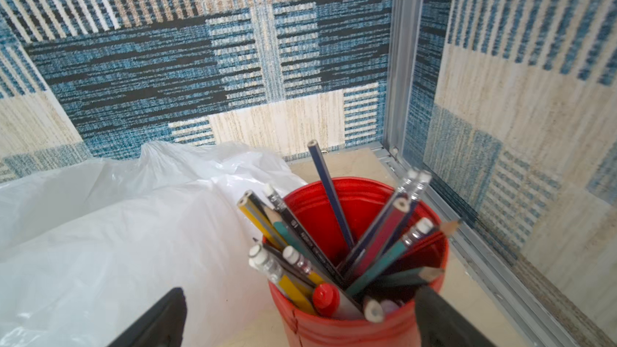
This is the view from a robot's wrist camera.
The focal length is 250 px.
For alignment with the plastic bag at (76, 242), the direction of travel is left.
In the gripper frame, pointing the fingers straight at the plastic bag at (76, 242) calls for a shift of 0.141 m to the left and 0.021 m down.
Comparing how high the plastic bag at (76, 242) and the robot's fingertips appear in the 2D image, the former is higher.
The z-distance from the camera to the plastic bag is 0.154 m.
